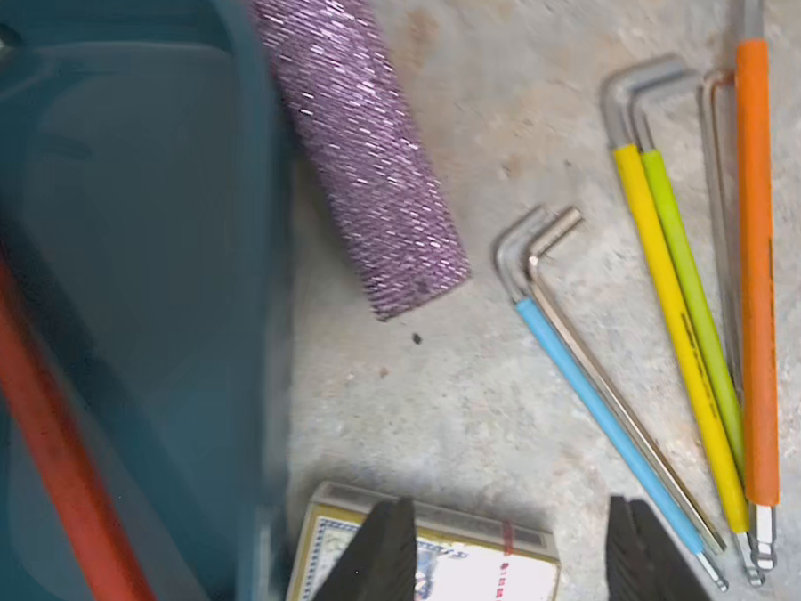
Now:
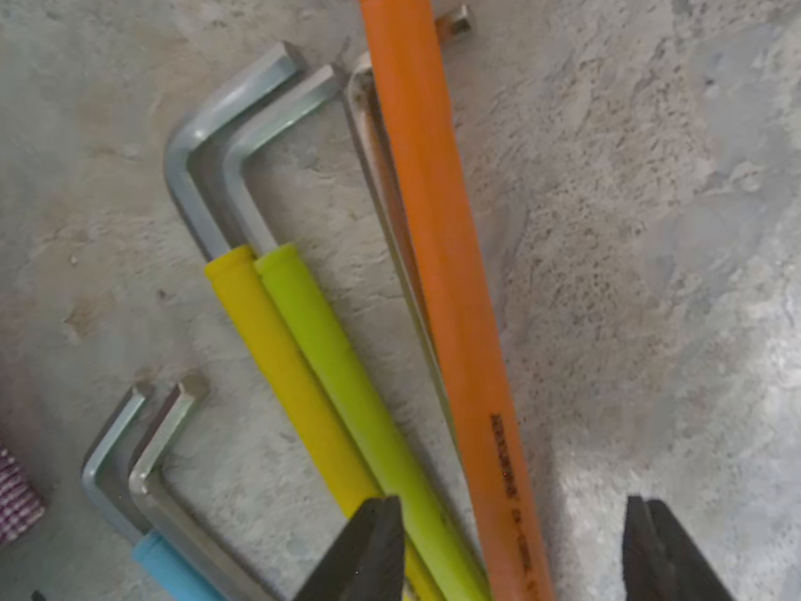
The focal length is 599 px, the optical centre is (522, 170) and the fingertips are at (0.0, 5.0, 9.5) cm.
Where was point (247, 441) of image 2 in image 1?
[595, 254]
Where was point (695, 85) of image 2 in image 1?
out of view
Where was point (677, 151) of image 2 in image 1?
out of view
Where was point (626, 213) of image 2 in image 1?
out of view
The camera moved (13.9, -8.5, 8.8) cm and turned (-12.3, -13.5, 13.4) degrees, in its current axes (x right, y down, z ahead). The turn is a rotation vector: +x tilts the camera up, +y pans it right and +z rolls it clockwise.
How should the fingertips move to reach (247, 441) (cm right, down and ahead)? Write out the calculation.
Same point in image 1: (595, 254)
Lens distortion: small
Corrected for the turn = (595, 254) rotated by (12.3, 13.5, -13.4) degrees = (747, 89)
Disparity in x = 747 − 247 = 500 px
Pixels from centre = 747 − 522 = 225 px
Depth = (focal length × move right − pixels from centre × move ahead) ÷ disparity = (599 × 13.9 − 225 × 8.8) ÷ 500 = (8326.1 − 1980) ÷ 500 = 6346.1 ÷ 500 = 12.7 cm
Right of the camera ≈ -5.8 cm
Down from the camera ≈ 5.4 cm
From the fingertips = (right, down, depth) − fingertips = (-5.8, 5.4, 12.7) − (0.0, 5.0, 9.5) = (-5.8, 0.4, 3.2) cm
If I closed now, would that point be between the fingertips? no
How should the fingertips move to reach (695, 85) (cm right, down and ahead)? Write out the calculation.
Same point in image 1: out of view, so can't triangulate
Depth by eye ≈ 10.2 cm
Right of the camera = (x − centre x) × depth ÷ focal length = (695 − 522) × 10.2 ÷ 599 = 2.9 cm
Down from the camera = (y − centre y) × depth ÷ focal length = (85 − 170) × 10.2 ÷ 599 = -1.4 cm
From the fingertips = (right, down, depth) − fingertips = (2.9, -1.4, 10.2) − (0.0, 5.0, 9.5) = (2.9, -6.4, 0.7) cm
If I closed now, would that point be between the fingertips? no
